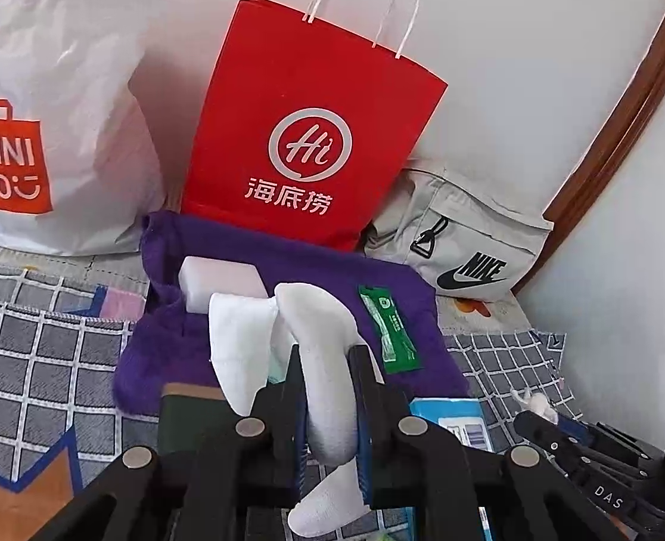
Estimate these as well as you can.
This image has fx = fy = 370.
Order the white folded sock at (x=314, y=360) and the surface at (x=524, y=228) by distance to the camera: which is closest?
The white folded sock at (x=314, y=360)
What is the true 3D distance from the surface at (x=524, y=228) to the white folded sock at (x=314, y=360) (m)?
0.550 m
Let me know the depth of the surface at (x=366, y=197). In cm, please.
42.0 cm
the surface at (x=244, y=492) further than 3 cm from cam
Yes
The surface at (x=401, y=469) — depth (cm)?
7.1 cm
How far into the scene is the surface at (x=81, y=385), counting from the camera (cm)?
23.7 cm
